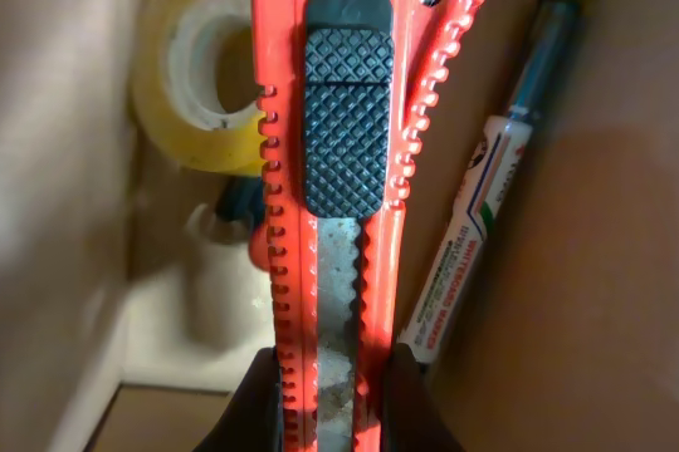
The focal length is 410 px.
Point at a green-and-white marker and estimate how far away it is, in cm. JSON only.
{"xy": [507, 131], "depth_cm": 13.6}
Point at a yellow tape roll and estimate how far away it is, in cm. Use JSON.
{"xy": [208, 137], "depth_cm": 10.6}
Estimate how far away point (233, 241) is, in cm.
14.5
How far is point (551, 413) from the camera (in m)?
0.118
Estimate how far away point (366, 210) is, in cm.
6.6
